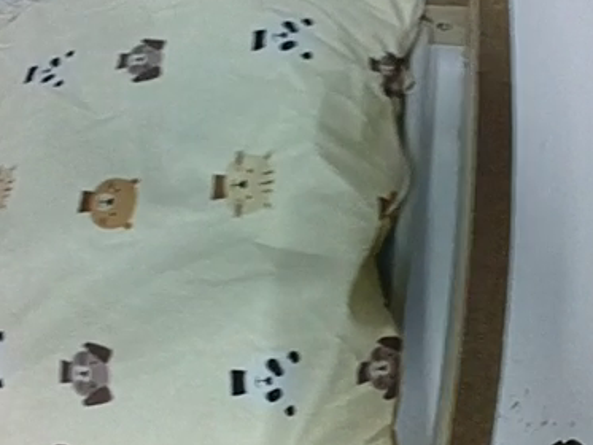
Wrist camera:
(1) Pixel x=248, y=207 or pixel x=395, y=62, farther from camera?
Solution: pixel x=395, y=62
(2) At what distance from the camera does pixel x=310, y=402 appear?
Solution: approximately 0.225 m
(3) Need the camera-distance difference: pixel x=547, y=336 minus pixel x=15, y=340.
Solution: approximately 0.130 m
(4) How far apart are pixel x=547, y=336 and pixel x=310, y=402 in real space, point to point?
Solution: approximately 0.230 m
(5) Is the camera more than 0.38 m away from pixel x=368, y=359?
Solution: nope
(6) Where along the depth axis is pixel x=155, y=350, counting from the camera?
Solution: approximately 0.229 m
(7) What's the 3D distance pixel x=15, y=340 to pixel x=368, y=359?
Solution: approximately 0.168 m
